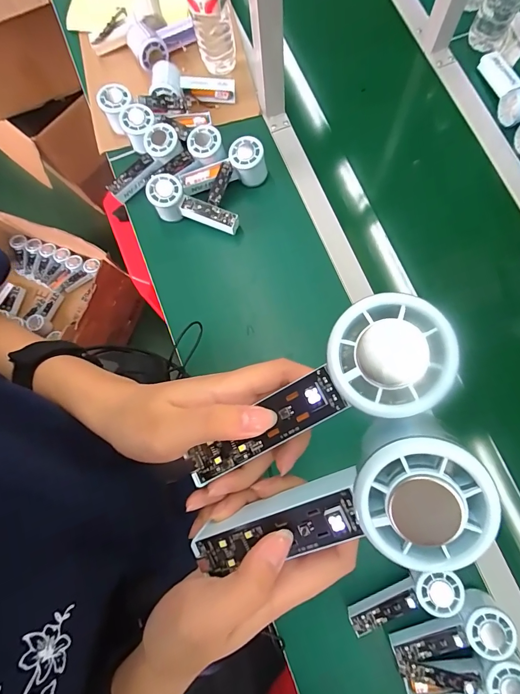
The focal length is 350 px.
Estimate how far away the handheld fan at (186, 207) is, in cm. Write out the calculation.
Opposite edges: (148, 180), (235, 234)
Real span ≈ 17.5 cm
Apparent span = √((235 − 148)² + (234 − 180)²) = 102 px
Depth = focal length × real span ÷ apparent span = 350 × 17.5 ÷ 102 = 60.0 cm
